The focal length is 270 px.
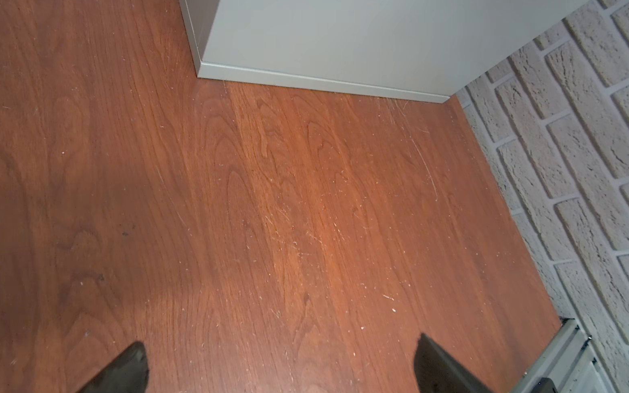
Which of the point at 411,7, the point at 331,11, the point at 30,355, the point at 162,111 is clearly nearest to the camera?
the point at 30,355

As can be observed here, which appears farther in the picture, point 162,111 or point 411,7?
point 411,7

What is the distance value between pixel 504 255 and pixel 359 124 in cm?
37.5

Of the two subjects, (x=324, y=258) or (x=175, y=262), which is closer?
(x=175, y=262)

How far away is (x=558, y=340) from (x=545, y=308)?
0.05 meters

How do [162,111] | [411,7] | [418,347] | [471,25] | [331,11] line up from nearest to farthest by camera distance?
[418,347], [162,111], [331,11], [411,7], [471,25]

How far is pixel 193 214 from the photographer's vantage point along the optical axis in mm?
243

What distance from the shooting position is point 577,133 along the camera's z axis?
0.59m

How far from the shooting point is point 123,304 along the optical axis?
190 millimetres

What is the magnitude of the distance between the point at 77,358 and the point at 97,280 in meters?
0.05

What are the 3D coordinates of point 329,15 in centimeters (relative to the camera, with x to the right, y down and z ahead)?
(1.3, -17.6, 28.8)

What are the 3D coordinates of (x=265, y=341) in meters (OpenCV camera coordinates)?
(-0.046, 0.124, 0.245)

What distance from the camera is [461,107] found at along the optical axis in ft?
2.24

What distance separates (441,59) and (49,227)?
0.53 m

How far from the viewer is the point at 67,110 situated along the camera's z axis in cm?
20.8

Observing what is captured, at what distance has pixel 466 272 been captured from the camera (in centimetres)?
46.8

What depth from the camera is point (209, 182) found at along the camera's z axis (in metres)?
0.26

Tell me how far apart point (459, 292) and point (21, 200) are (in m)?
0.52

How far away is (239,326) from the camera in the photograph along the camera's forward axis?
0.771ft

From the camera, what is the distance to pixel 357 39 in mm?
340

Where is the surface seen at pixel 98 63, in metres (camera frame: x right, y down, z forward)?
(-0.205, -0.118, 0.235)

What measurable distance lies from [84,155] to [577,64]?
2.622 feet

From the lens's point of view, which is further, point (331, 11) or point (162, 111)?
point (331, 11)
